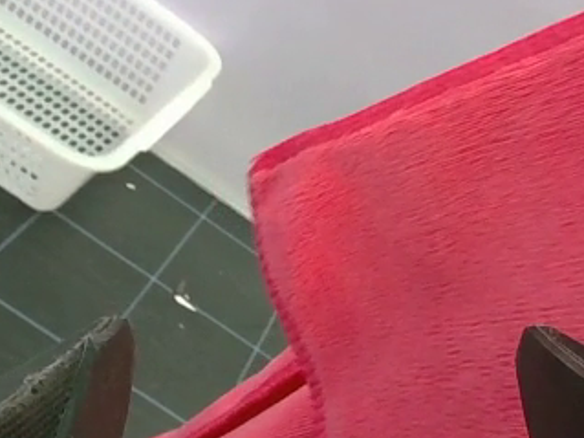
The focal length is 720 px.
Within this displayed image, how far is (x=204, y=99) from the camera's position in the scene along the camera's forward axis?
77.3cm

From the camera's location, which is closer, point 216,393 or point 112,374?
point 112,374

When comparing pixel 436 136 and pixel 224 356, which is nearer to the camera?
pixel 436 136

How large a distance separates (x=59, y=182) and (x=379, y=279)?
447 millimetres

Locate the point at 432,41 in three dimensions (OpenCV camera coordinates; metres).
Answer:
(0.133, -0.166, 0.674)

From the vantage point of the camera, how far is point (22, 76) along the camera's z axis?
2.344 ft

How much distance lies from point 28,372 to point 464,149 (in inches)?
4.13

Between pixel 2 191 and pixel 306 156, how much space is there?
49.2cm

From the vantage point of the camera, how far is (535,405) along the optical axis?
0.132m

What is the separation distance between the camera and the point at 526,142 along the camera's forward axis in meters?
0.161

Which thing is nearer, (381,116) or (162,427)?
(381,116)

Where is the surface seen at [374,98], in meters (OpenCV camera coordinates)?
(0.083, -0.120, 0.720)

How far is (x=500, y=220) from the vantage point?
0.167 m

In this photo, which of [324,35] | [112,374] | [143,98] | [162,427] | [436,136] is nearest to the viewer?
[112,374]

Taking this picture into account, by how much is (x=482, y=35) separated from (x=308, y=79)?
6.97 inches

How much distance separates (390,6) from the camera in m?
0.668

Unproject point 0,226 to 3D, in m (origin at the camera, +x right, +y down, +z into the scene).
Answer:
(-0.232, 0.006, 0.589)

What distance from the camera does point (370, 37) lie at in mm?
690

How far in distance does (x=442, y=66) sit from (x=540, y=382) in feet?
1.933

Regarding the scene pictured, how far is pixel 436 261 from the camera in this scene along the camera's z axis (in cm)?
17.6

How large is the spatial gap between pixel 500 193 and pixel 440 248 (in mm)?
20

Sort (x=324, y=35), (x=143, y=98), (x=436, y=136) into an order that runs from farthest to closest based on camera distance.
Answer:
(x=143, y=98) → (x=324, y=35) → (x=436, y=136)

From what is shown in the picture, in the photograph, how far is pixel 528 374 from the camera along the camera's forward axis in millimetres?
138
